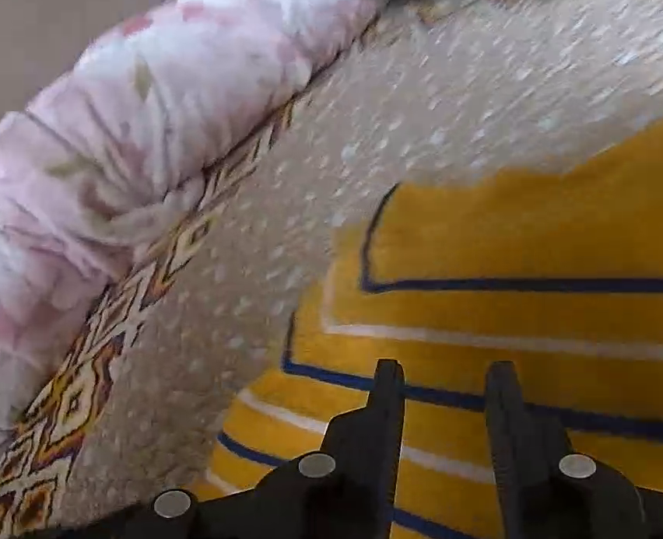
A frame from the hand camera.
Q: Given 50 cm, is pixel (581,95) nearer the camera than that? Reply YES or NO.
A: YES
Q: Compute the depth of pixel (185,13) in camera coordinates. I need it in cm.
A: 55.8
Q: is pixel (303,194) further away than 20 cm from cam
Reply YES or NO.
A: YES
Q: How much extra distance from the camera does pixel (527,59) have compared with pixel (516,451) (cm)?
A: 30.1
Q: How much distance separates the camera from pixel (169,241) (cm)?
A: 57.2
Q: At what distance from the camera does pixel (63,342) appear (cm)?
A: 53.8
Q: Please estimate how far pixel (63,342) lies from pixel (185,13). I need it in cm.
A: 44.8
